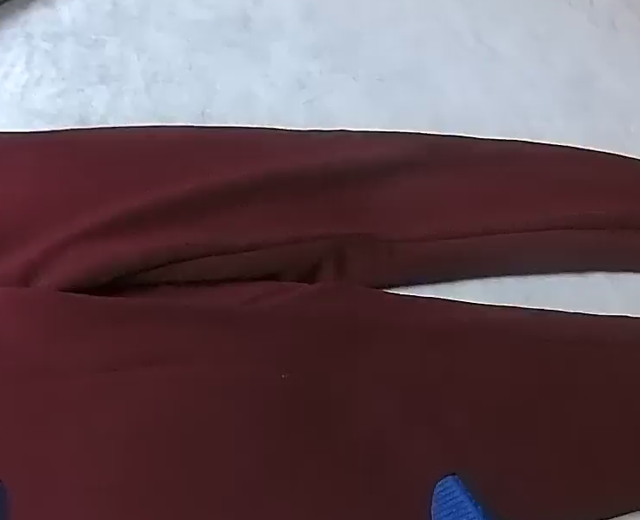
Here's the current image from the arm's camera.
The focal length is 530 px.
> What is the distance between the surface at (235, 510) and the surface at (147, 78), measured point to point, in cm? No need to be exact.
Approximately 47 cm.
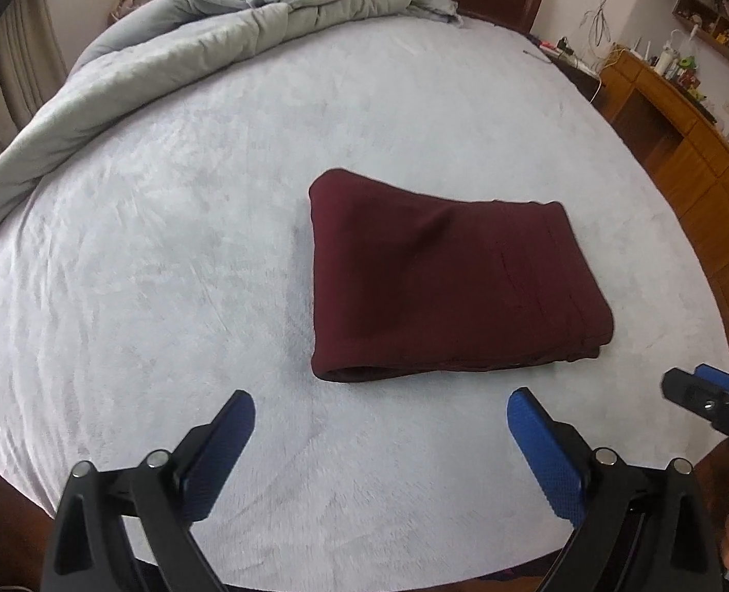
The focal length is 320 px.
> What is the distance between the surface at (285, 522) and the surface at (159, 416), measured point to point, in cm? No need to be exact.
Approximately 14 cm.
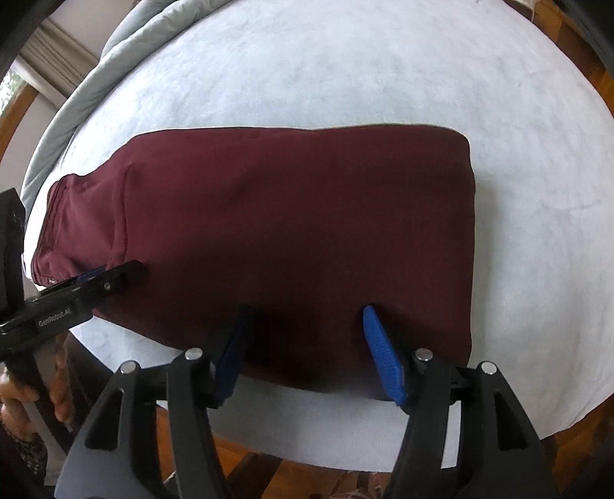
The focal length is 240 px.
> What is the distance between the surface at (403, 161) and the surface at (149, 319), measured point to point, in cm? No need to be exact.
Approximately 20 cm.
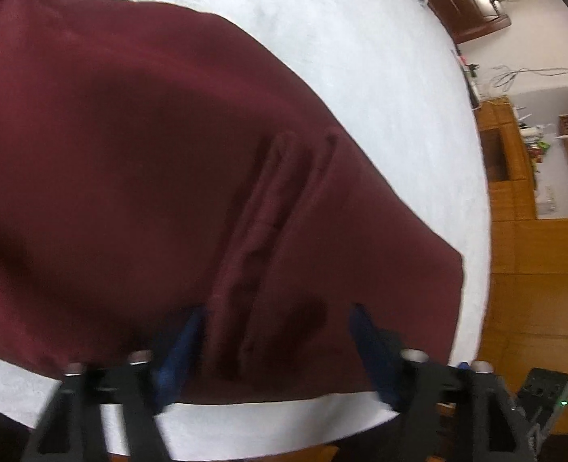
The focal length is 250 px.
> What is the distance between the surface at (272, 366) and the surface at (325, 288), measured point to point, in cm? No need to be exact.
Approximately 6 cm.
